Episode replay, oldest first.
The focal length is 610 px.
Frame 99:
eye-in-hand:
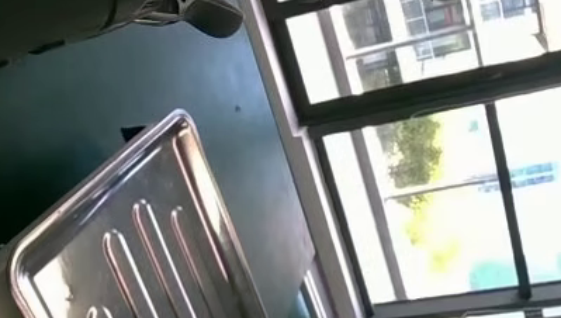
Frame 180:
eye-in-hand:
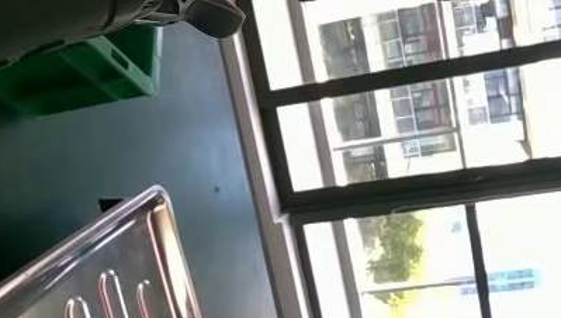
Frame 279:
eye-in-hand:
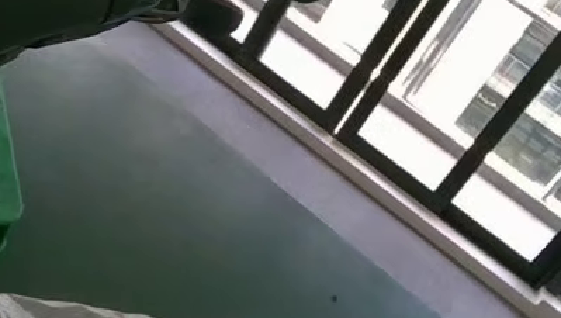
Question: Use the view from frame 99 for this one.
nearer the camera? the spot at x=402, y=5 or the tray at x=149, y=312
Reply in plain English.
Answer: The nearer one is the tray at x=149, y=312.

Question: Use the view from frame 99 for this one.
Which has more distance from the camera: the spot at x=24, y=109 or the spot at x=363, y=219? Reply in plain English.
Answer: Farther: the spot at x=363, y=219

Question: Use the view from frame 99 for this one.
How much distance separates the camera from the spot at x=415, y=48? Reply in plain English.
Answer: 2.31 m from the camera.

